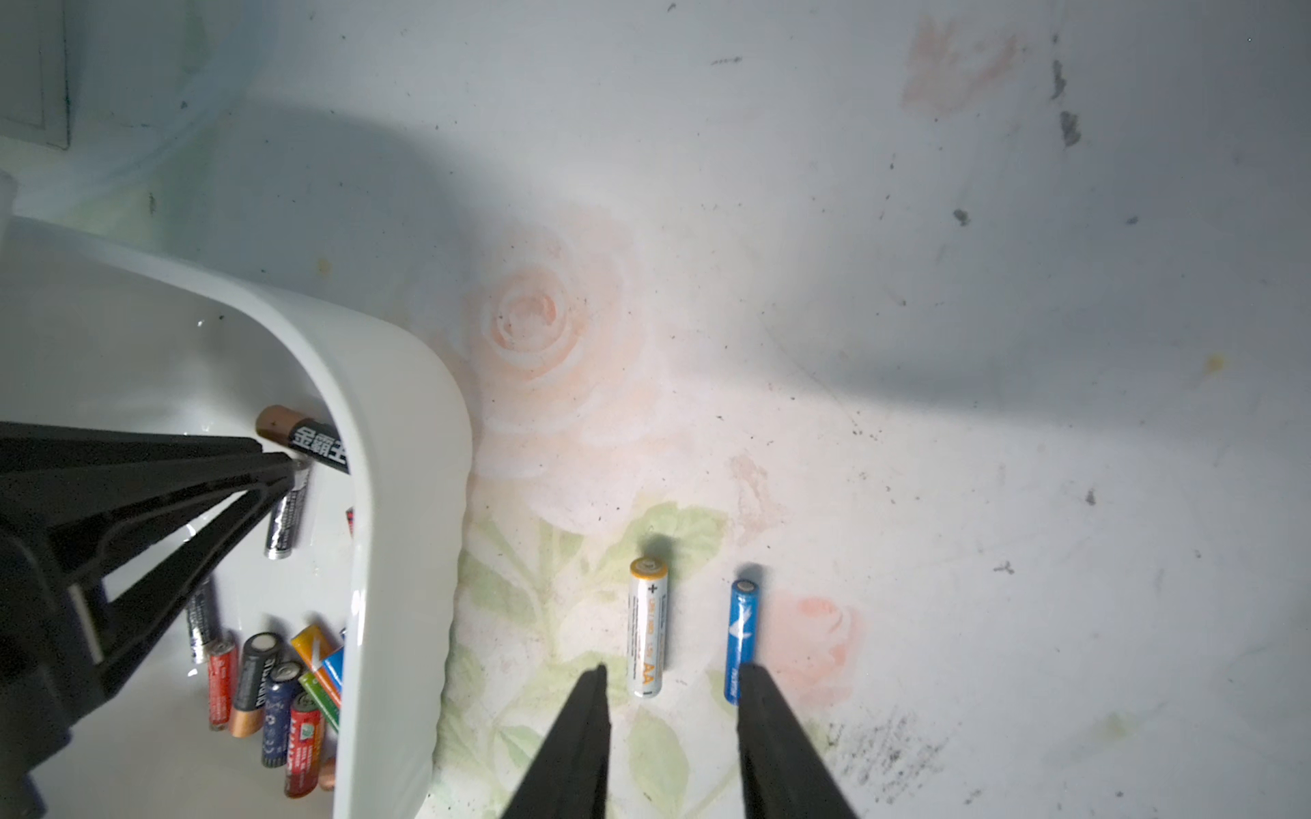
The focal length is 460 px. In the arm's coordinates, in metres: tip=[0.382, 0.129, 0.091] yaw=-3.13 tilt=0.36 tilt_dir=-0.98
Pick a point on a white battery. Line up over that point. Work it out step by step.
White battery: at (649, 623)
Where the gripper would land: (704, 529)
Offset right in the image: about -0.018 m
Offset up in the image: about -0.032 m
Image right, in the arm's axes = (cos(yaw), sin(yaw)) = (cos(-3.13), sin(-3.13)) = (-1.000, -0.012)
Image up, in the arm's axes = (-sin(yaw), cos(yaw)) = (0.012, -1.000)
Move = offset right * image right + offset up * image up = -0.018 * (-1.000, -0.012) + (-0.032) * (0.012, -1.000) = (0.018, 0.032) m
Goal = tip + move = (0.382, 0.129) + (0.018, 0.032) = (0.400, 0.161) m
Distance to move = sqrt(0.018^2 + 0.032^2) = 0.037 m
Lined up to begin with (within 0.02 m)? 0.037 >= 0.02, so no
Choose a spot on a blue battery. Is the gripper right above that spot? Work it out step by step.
Blue battery: at (741, 639)
Where the gripper would land: (704, 529)
Offset right in the image: about 0.015 m
Offset up in the image: about -0.035 m
Image right, in the arm's axes = (cos(yaw), sin(yaw)) = (cos(-3.13), sin(-3.13)) = (-1.000, -0.012)
Image up, in the arm's axes = (-sin(yaw), cos(yaw)) = (0.012, -1.000)
Move = offset right * image right + offset up * image up = 0.015 * (-1.000, -0.012) + (-0.035) * (0.012, -1.000) = (-0.015, 0.035) m
Goal = tip + move = (0.382, 0.129) + (-0.015, 0.035) = (0.367, 0.164) m
Distance to move = sqrt((-0.015)^2 + 0.035^2) = 0.038 m
Lined up (within 0.02 m)? 0.038 >= 0.02, so no
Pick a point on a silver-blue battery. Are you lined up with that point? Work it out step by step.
Silver-blue battery: at (287, 517)
Where the gripper would land: (704, 529)
Offset right in the image: about -0.187 m
Offset up in the image: about -0.010 m (measured parallel to the ground, though from here the point appears above the landing spot)
Image right, in the arm's axes = (cos(yaw), sin(yaw)) = (cos(-3.13), sin(-3.13)) = (-1.000, -0.012)
Image up, in the arm's axes = (-sin(yaw), cos(yaw)) = (0.012, -1.000)
Move = offset right * image right + offset up * image up = -0.187 * (-1.000, -0.012) + (-0.010) * (0.012, -1.000) = (0.187, 0.012) m
Goal = tip + move = (0.382, 0.129) + (0.187, 0.012) = (0.569, 0.141) m
Distance to move = sqrt(0.187^2 + 0.012^2) = 0.187 m
Lined up (within 0.02 m)? 0.187 >= 0.02, so no
